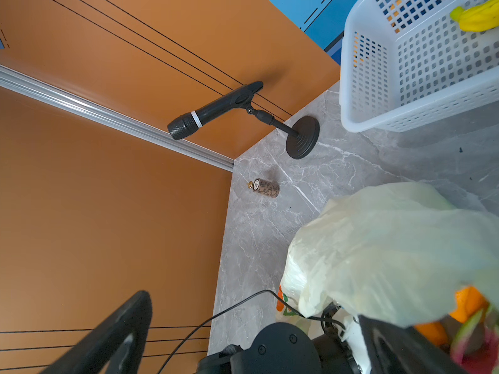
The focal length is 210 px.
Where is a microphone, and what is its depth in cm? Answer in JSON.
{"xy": [191, 121], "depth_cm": 45.8}
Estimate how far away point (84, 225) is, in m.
0.66
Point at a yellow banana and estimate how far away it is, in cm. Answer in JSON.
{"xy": [490, 14], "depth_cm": 27.1}
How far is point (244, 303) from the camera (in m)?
0.60
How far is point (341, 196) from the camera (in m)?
0.43
